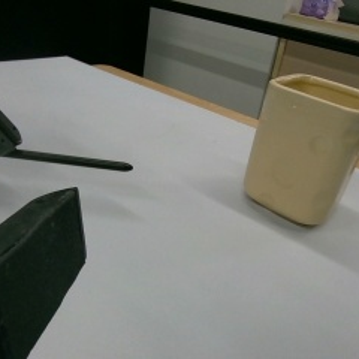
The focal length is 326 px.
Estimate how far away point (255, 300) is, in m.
0.206
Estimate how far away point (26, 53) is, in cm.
129.6
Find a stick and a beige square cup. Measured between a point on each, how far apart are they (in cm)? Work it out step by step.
Stick: pixel (69, 159), depth ~ 26.0 cm
Beige square cup: pixel (311, 145), depth ~ 24.4 cm
Difference in the image plane ~ 18.9 cm
Depth difference = 26.0 - 24.4 = 1.6 cm
Straight-line distance = sqrt(difference in the image plane**2 + depth difference**2) = sqrt(18.9**2 + 1.6**2) = 19.0 cm
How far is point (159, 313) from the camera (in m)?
0.187
